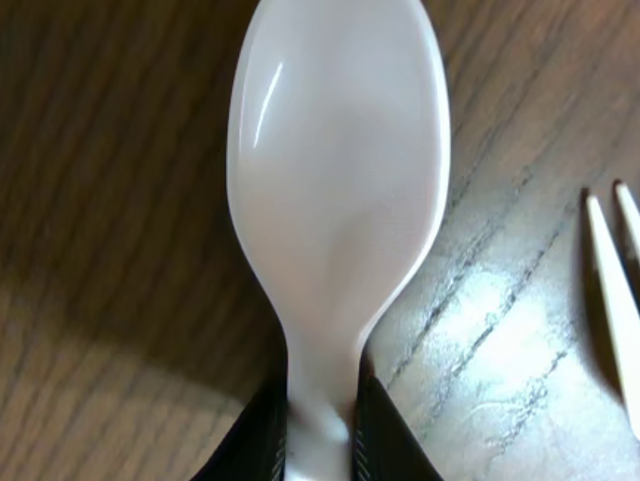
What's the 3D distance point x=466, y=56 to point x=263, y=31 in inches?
1.2
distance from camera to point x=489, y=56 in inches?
2.8
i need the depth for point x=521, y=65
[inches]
2.8
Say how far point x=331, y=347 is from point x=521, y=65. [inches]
2.2
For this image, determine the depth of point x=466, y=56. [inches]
2.8
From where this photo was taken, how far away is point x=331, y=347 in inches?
3.4
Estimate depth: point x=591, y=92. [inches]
2.9
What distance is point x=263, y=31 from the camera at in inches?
2.6
